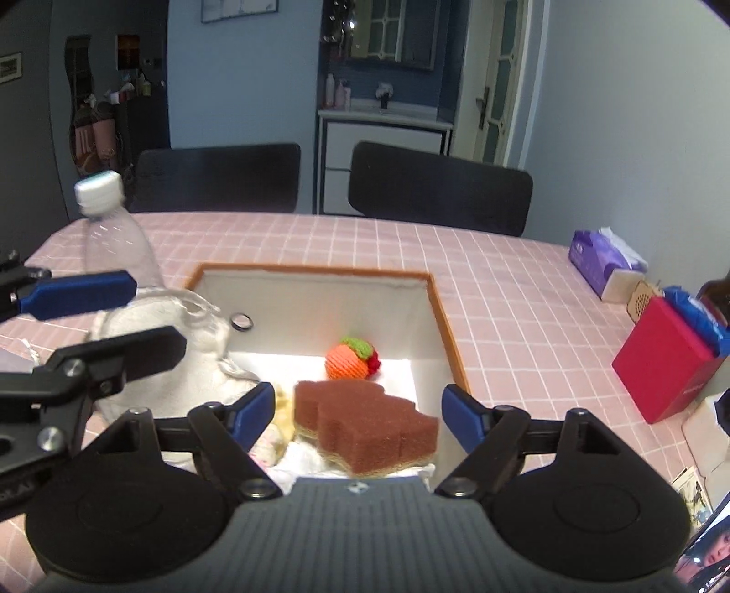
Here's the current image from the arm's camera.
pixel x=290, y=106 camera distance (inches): 61.6
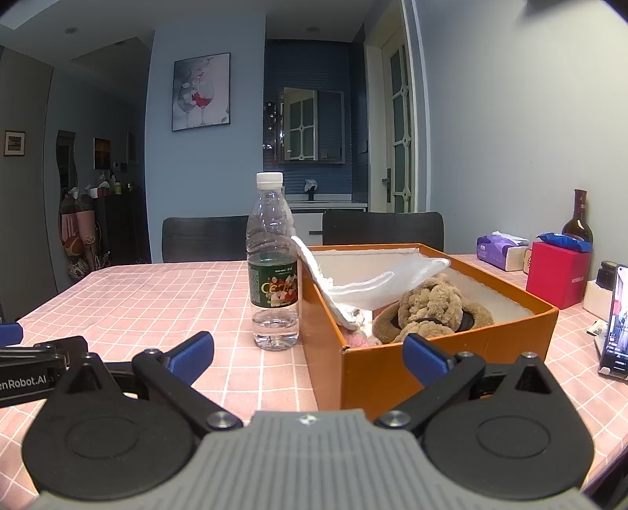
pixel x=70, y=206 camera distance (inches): 85.6
